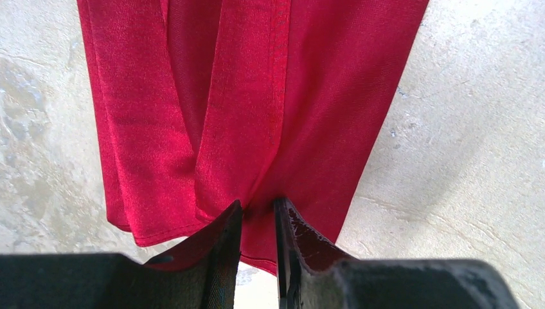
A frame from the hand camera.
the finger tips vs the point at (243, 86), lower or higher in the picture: lower
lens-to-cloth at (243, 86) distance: 13.4 cm
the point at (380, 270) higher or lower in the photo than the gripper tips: lower
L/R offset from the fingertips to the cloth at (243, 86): 0.8 cm left
